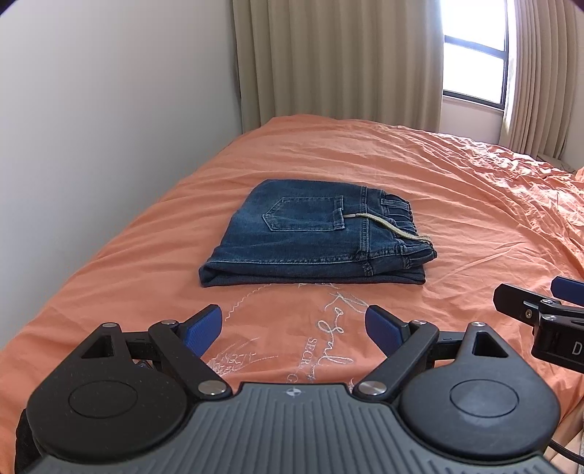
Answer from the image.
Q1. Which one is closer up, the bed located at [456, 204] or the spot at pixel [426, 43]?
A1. the bed located at [456, 204]

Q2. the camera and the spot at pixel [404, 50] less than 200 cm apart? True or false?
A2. true

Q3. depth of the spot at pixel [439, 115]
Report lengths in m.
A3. 1.431 m

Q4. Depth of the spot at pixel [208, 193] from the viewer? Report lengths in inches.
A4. 22.7 in

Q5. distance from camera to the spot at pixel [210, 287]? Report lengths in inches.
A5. 14.4 in

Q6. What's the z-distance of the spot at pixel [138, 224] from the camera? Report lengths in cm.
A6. 50.4 cm

